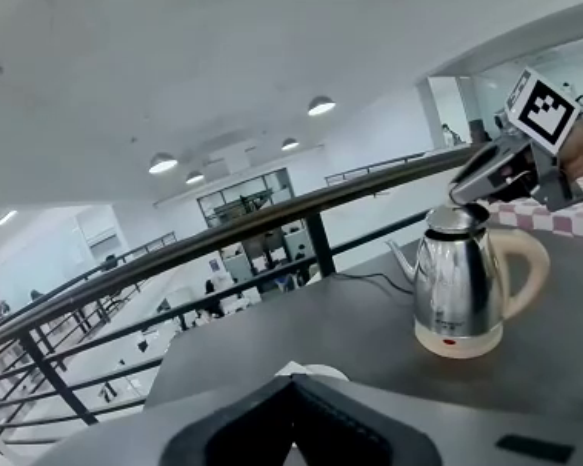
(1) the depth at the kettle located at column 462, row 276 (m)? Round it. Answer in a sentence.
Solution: The image puts the kettle located at column 462, row 276 at a depth of 0.3 m.
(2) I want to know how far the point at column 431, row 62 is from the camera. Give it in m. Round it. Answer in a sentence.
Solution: From the viewpoint of this photo, the point at column 431, row 62 is 3.1 m away.
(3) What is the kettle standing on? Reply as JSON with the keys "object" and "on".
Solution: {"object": "kettle", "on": "dark grey table"}
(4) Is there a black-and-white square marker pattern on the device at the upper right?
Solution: Yes, there is.
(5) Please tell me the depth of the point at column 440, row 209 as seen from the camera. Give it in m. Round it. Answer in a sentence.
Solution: Along the camera's viewing axis, the point at column 440, row 209 is 0.3 m out.
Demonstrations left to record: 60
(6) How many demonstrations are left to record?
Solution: 60 demonstrations
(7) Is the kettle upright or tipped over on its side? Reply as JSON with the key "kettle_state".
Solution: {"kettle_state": "upright"}
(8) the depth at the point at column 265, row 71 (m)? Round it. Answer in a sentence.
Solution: The image puts the point at column 265, row 71 at a depth of 3.6 m.
